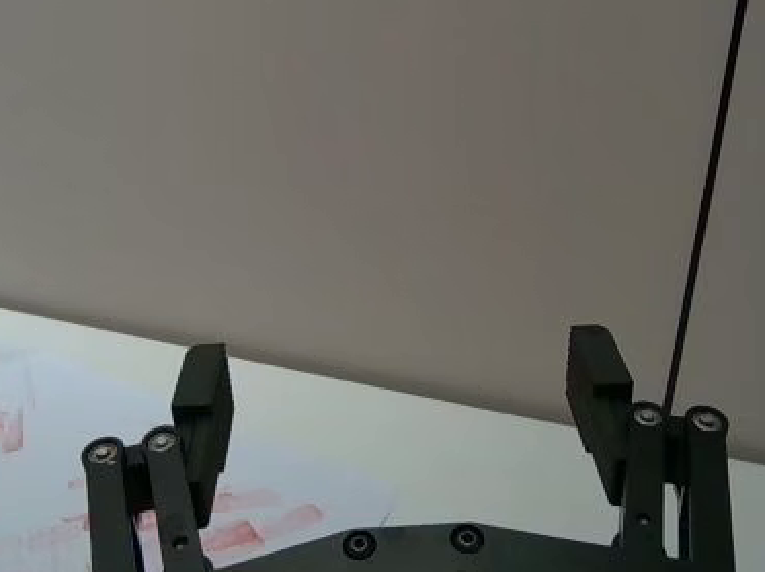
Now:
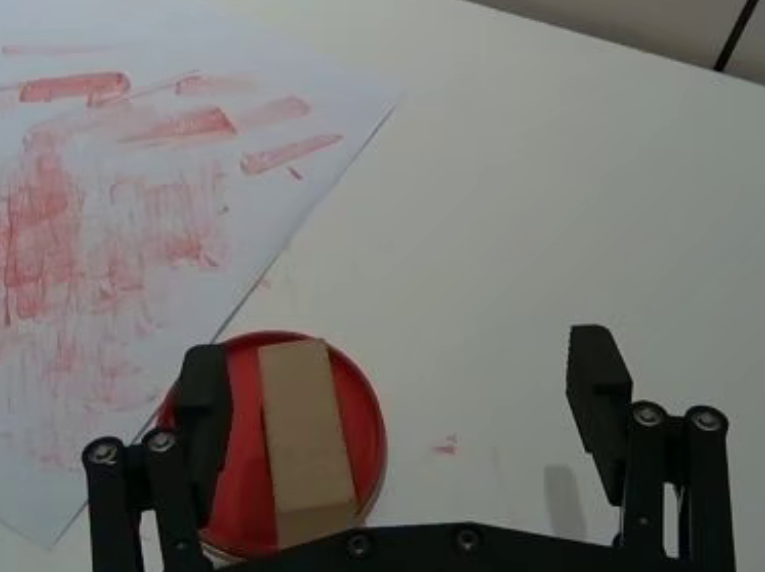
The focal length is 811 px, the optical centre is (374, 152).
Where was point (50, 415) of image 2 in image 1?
out of view
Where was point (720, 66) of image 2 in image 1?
hidden
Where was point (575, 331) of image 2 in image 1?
on the gripper
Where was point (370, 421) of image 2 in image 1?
out of view
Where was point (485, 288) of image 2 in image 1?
out of view
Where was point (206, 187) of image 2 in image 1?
out of view
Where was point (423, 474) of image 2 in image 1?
out of view
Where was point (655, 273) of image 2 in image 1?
out of view
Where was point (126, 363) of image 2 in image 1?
out of view
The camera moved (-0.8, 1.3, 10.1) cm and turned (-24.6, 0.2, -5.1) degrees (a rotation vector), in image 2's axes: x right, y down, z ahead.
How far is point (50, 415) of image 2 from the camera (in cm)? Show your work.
Same point in image 1: out of view, so can't triangulate
Depth by eye ~ 23.6 cm
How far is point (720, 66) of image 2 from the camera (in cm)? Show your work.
Same point in image 1: hidden, so can't triangulate
Depth by eye ~ 38.2 cm
